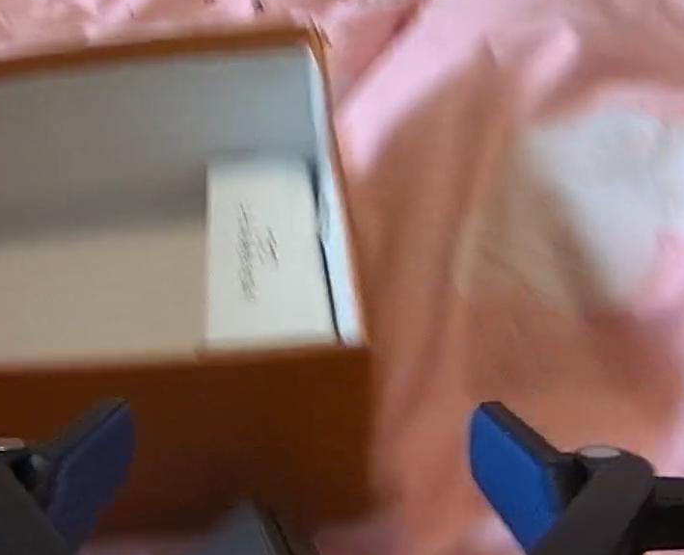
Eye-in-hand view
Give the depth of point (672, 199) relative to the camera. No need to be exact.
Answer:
The camera is 29 cm from point (672, 199).
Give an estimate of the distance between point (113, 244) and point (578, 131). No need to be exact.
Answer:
Roughly 26 cm in a straight line.
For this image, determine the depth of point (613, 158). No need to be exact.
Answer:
32 cm.
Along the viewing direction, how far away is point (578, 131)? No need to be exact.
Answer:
About 33 cm from the camera.
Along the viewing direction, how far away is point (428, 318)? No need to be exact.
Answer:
About 34 cm from the camera.
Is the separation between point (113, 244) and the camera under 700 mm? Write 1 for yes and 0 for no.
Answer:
1
